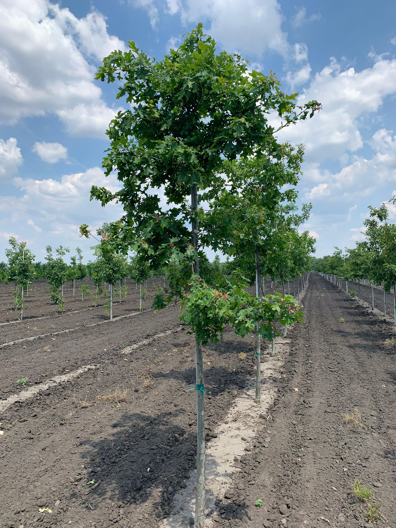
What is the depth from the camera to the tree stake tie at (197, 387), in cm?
442.6
